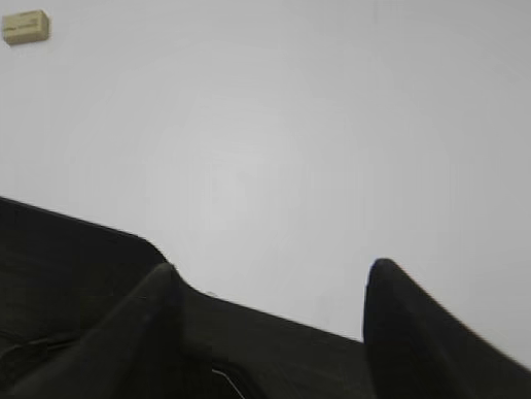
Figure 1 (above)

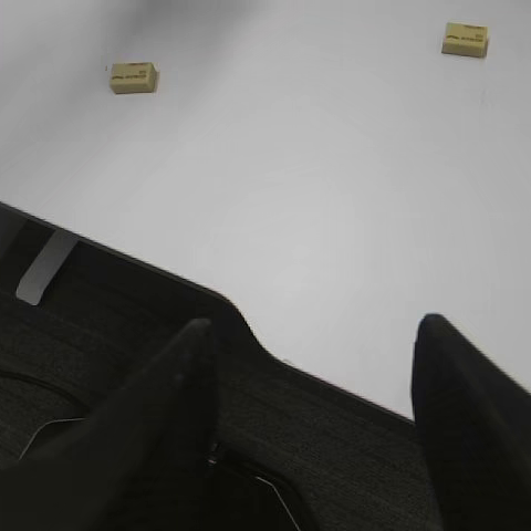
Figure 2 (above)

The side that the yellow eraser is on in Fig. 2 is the right.
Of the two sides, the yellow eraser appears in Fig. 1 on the left.
